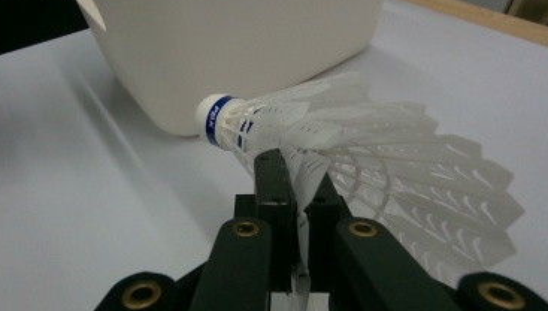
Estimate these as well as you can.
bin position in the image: [241, 29]
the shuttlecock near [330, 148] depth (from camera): 0.144 m.
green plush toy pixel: Not in this picture.
